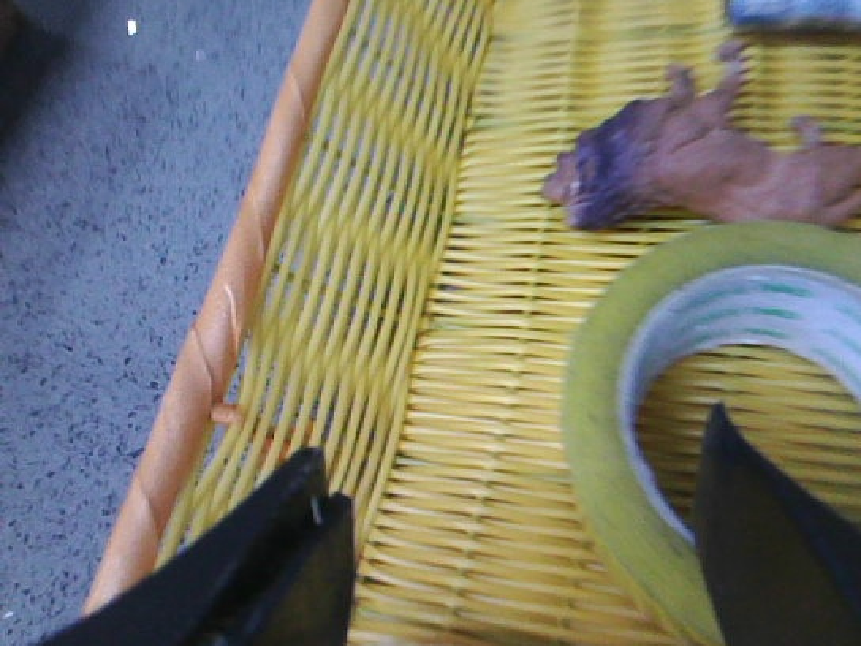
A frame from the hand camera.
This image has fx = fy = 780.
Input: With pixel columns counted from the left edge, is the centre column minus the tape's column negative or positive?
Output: Negative
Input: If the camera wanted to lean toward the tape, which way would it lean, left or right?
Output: Right
